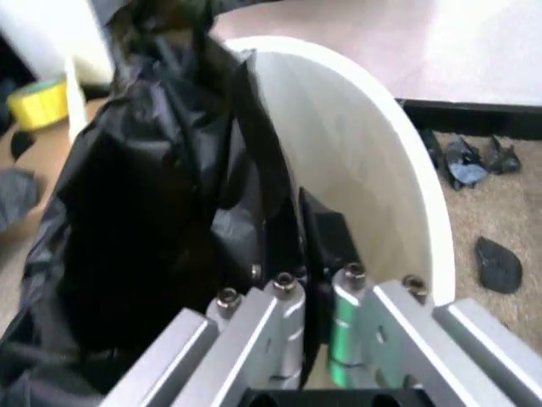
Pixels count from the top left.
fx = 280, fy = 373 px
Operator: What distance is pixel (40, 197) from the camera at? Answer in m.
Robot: Estimated at 0.482 m.
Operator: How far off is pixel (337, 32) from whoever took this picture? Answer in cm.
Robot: Roughly 40.7 cm from the viewpoint.
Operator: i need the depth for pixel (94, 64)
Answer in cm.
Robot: About 54.8 cm.
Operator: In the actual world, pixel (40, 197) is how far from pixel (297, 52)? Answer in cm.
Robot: Somewhere around 50.6 cm.
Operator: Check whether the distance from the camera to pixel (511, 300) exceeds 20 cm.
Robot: Yes.
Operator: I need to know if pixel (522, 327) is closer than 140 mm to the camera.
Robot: No.
